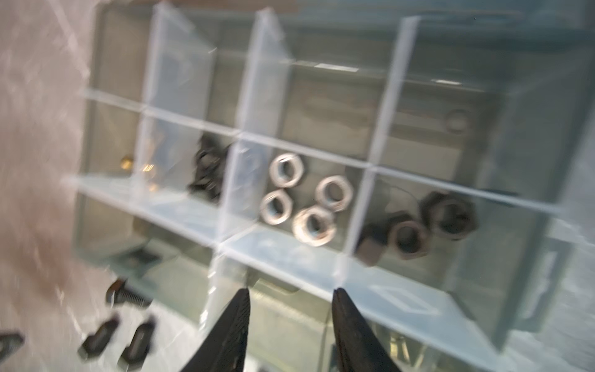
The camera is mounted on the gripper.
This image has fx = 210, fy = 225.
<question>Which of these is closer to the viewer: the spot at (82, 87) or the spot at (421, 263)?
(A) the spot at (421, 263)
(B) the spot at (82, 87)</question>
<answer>(A) the spot at (421, 263)</answer>
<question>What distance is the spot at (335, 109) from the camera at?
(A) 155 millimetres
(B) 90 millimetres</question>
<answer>(A) 155 millimetres</answer>
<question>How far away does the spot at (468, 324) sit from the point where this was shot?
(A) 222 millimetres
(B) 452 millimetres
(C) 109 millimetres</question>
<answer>(C) 109 millimetres</answer>
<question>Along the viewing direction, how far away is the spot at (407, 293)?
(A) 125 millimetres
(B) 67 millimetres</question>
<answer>(A) 125 millimetres</answer>
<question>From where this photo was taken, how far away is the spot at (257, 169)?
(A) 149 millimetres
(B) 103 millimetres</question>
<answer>(A) 149 millimetres</answer>
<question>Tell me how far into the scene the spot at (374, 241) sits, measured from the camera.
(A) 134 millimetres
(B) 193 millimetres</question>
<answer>(A) 134 millimetres</answer>
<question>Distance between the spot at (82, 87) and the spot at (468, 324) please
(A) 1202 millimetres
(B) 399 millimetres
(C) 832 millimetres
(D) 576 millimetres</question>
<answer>(B) 399 millimetres</answer>
